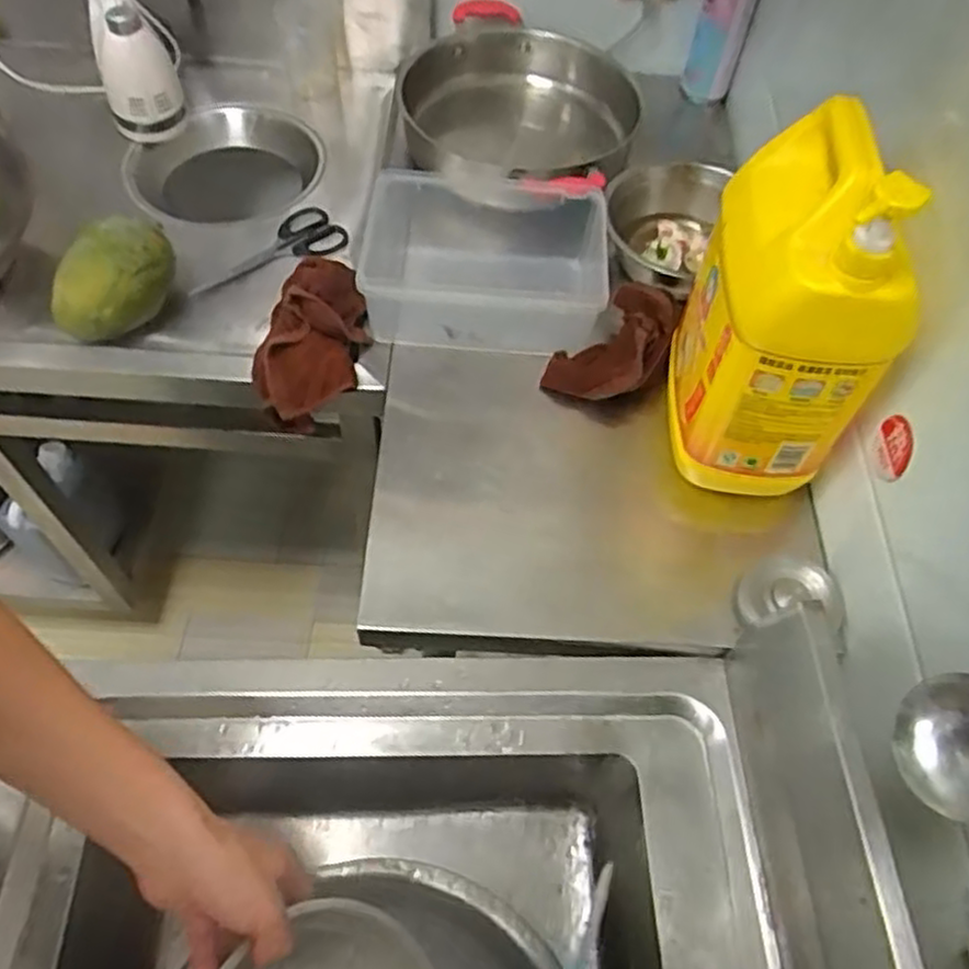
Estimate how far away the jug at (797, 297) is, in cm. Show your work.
Edges: (856, 96), (721, 493)
Actual size ≈ 32.9 cm
Size in pixels = √((856 − 721)² + (493 − 96)²) = 419 px
Focal length ≈ 780 px
Distance from the camera = focal length × actual size / size in pixels = 780 × 32.9 / 419 = 61.2 cm
